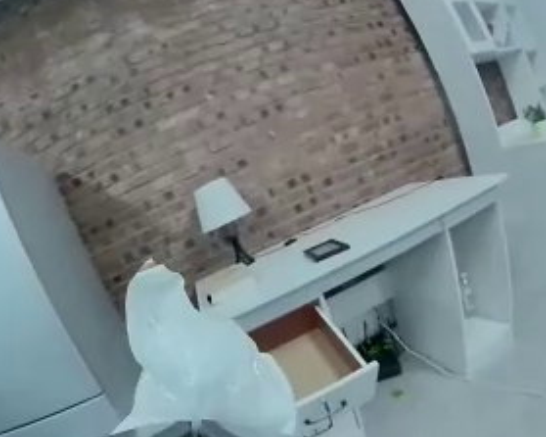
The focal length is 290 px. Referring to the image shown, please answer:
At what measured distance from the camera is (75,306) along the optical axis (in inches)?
28.69

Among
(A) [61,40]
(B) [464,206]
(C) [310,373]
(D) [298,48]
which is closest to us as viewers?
(C) [310,373]

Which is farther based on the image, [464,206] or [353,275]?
[464,206]

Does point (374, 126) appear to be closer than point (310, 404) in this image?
No

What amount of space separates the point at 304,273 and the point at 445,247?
0.564 m

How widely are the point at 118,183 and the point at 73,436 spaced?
101.7 cm

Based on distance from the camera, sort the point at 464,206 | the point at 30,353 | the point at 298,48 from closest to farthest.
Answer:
the point at 30,353
the point at 464,206
the point at 298,48

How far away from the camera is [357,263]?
0.855m

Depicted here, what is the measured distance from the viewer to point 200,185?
1.323 meters

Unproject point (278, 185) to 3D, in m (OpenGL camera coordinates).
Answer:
(0.029, 0.158, -1.437)

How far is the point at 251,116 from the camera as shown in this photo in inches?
55.24

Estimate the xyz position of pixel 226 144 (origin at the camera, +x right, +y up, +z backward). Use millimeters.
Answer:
(-207, 345, -1363)

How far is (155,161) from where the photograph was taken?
1261 millimetres

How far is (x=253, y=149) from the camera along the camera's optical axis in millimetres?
1402

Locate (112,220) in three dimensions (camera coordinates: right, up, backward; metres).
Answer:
(-0.703, 0.010, -1.195)

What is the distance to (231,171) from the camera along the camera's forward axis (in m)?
1.368

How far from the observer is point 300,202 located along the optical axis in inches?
57.85

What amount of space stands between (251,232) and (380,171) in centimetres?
77.9

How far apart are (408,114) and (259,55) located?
0.884 m

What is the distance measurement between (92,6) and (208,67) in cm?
66.3

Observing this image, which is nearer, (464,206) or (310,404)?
(310,404)

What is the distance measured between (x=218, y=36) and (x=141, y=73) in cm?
41.1

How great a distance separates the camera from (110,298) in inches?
44.59
